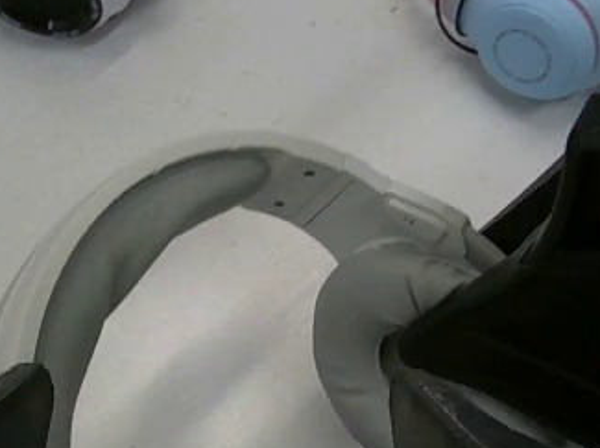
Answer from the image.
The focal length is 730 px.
Counting only the direction the gripper points, the headband at (98, 249) is ahead of the jaw tips by 0.058 m.
The TCP must translate sideways to align with the headband at (98, 249), by 0.035 m left.
